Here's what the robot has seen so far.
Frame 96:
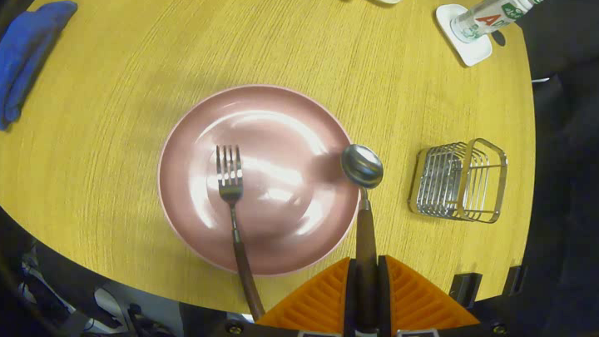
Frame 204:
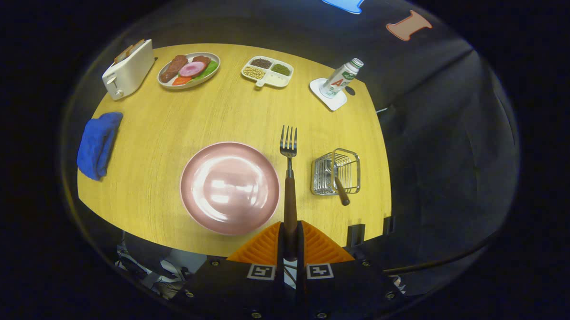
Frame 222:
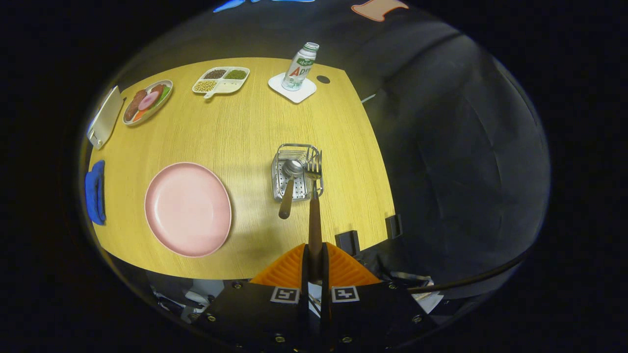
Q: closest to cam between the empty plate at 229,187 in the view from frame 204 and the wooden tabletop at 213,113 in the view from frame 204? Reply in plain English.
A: The empty plate, I think.
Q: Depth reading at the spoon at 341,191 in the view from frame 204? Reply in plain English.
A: Looks like 10.2 inches.
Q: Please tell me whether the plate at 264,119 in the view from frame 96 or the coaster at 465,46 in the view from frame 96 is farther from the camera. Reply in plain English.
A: The farther one is the coaster.
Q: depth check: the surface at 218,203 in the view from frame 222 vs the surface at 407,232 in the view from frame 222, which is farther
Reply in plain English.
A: The surface at 407,232 in the view from frame 222, I'd say.
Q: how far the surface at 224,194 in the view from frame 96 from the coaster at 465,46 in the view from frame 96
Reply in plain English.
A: Just about 19.6 inches.
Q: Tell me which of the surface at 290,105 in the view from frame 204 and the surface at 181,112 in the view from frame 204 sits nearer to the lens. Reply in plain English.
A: The nearer one is the surface at 181,112 in the view from frame 204.
